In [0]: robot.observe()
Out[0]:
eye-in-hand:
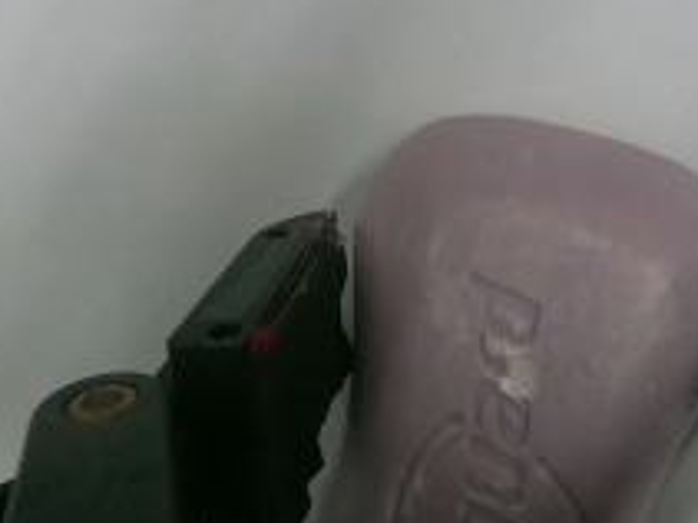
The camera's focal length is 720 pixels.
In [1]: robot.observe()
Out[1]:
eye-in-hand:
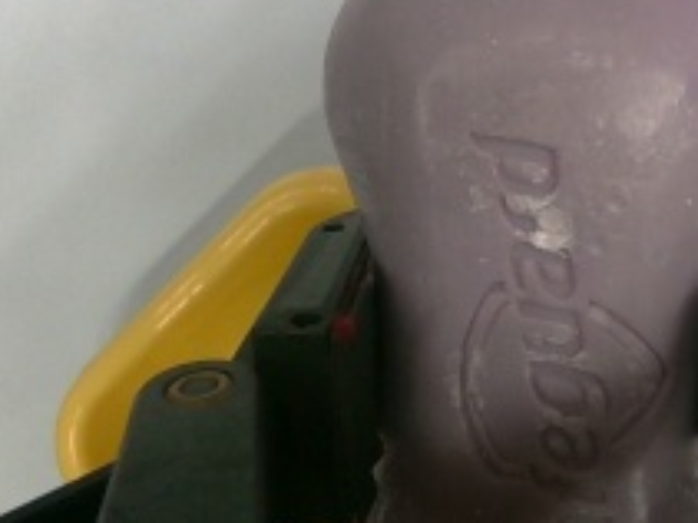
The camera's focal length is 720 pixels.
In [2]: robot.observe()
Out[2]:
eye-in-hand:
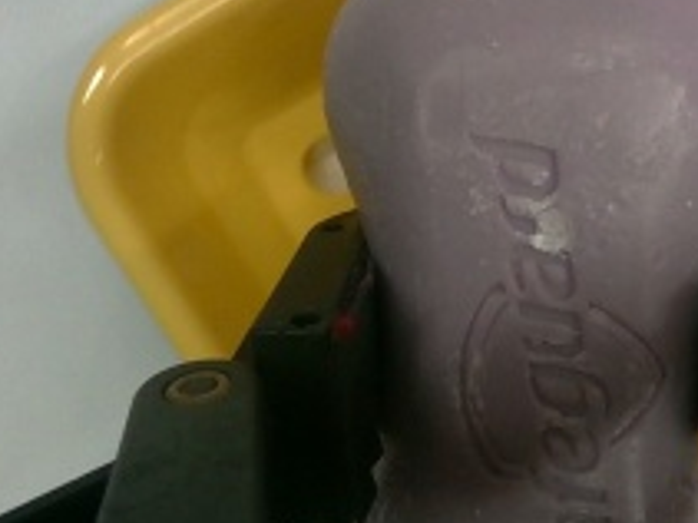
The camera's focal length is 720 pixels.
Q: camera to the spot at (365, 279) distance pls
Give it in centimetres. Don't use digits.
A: nine centimetres
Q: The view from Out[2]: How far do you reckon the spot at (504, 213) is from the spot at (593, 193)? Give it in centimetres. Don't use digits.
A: one centimetre
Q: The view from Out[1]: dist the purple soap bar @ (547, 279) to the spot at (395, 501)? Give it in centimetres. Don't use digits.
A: three centimetres
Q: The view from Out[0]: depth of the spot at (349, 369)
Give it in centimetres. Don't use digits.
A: nine centimetres
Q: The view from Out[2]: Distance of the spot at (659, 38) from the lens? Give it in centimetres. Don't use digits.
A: seven centimetres
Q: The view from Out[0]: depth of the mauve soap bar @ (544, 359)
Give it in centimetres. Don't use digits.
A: eight centimetres
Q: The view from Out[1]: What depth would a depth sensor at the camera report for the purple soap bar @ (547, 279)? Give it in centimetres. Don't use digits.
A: eight centimetres
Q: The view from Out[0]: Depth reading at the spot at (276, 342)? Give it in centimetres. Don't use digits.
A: seven centimetres
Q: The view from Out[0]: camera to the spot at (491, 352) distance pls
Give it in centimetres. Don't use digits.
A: eight centimetres
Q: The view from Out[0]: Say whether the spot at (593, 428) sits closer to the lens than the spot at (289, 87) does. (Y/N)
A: Y
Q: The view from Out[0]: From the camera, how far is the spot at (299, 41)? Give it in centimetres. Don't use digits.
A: twelve centimetres
